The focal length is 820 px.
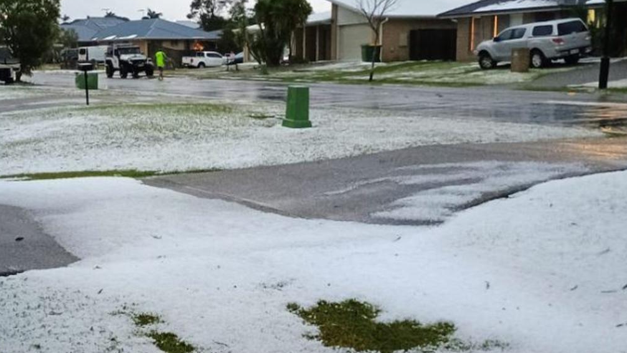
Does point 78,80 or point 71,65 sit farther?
point 71,65

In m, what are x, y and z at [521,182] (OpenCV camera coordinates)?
(2.12, 0.06, 8.43)

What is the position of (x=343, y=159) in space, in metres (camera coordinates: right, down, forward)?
(0.38, -0.21, 10.55)

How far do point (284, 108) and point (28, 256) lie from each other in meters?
13.2

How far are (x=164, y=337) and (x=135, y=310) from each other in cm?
42

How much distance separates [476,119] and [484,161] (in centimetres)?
582

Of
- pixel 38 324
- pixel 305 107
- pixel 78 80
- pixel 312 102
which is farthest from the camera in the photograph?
pixel 78 80

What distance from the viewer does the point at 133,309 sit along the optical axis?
4647 millimetres

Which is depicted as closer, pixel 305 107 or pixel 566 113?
pixel 305 107

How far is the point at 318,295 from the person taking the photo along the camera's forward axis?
498 cm

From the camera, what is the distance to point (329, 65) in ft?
178

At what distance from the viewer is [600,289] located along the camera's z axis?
4.99 m

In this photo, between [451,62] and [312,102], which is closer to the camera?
[312,102]

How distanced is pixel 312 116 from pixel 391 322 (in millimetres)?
11628

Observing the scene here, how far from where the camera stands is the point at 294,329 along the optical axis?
4460 millimetres

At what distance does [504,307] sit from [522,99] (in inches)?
703

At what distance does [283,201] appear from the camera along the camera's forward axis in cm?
829

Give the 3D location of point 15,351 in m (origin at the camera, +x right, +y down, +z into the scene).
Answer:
(-1.50, 0.88, 4.07)

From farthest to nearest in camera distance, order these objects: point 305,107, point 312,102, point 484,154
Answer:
point 312,102 → point 305,107 → point 484,154

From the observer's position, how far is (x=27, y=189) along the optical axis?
8.65 m

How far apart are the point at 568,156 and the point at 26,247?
6682 millimetres

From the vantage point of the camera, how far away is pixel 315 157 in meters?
10.8

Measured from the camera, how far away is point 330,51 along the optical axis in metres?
59.1
